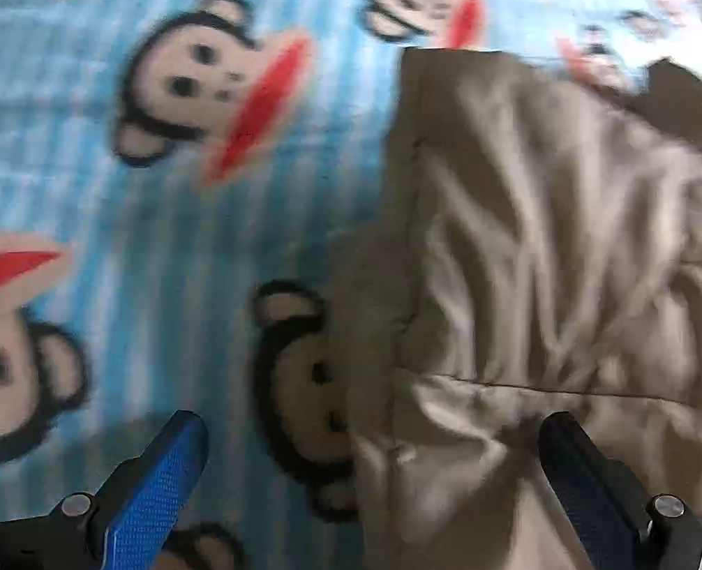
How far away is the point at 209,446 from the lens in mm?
117

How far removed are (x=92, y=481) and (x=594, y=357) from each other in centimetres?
15.1

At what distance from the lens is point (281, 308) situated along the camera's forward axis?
13.2cm

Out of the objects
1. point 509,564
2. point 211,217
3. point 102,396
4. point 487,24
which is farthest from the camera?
point 487,24

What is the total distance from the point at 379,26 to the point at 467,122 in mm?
86

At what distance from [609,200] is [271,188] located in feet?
0.343

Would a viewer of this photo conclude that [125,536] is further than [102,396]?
No

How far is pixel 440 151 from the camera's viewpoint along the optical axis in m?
0.112

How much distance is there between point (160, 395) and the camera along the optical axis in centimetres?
11.4

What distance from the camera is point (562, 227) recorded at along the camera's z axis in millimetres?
105

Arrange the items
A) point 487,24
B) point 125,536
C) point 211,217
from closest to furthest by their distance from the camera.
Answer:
point 125,536, point 211,217, point 487,24

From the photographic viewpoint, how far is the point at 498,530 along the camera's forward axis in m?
0.092

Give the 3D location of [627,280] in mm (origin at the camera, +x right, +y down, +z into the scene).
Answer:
(78, -2, 105)

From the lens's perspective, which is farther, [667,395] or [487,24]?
[487,24]

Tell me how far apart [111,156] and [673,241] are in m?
0.181

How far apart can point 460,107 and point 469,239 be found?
37 millimetres

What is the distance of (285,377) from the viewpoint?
12.9cm

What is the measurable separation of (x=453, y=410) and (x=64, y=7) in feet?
0.657

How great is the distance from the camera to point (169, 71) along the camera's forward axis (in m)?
0.128

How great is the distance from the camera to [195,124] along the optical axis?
131 millimetres

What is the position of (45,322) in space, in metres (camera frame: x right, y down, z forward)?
(-0.093, 0.011, 0.107)

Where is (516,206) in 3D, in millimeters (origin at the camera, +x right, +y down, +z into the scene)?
(42, -20, 103)

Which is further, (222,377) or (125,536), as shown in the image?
(222,377)
